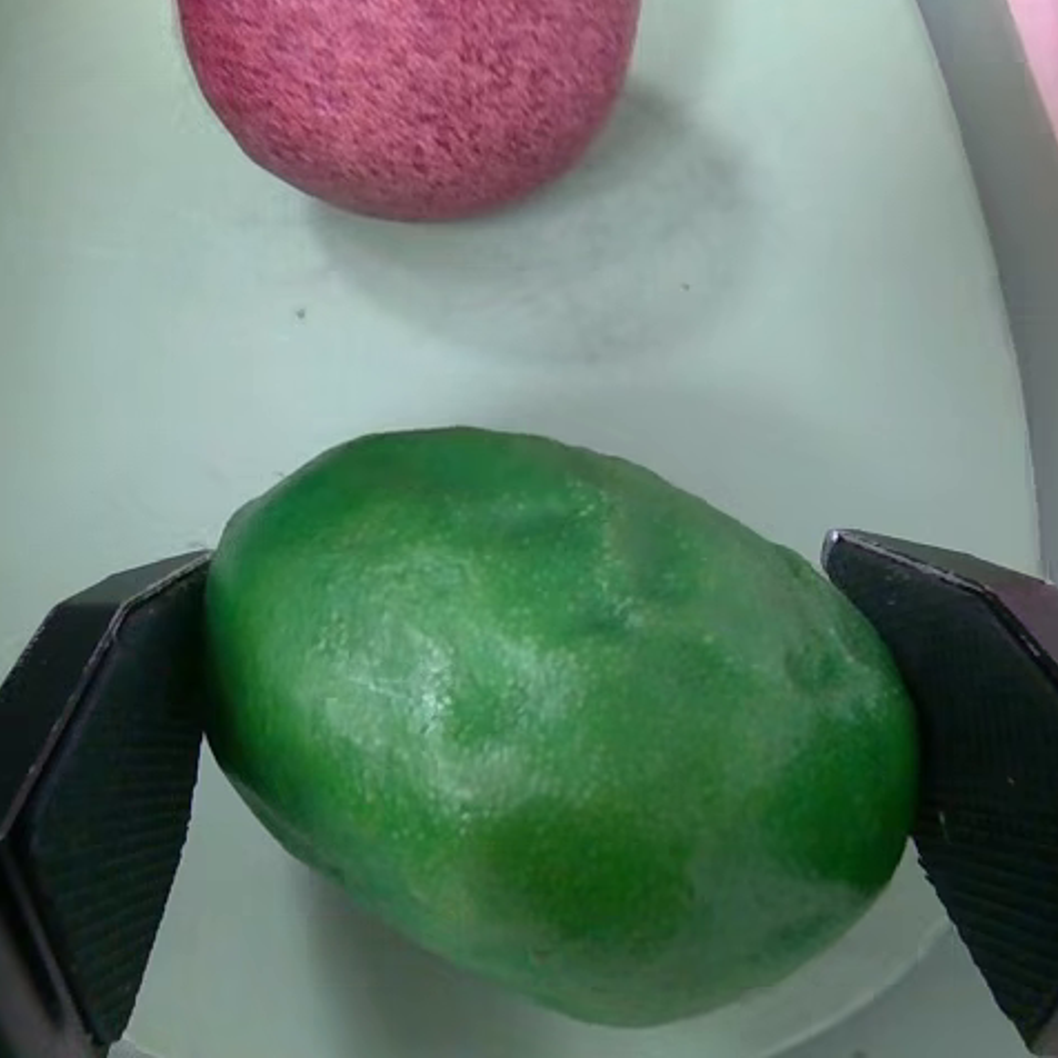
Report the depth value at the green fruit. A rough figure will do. I'd say 6 cm.
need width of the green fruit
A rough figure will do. Roughly 4 cm.
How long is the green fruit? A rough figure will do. I'd guess 7 cm.
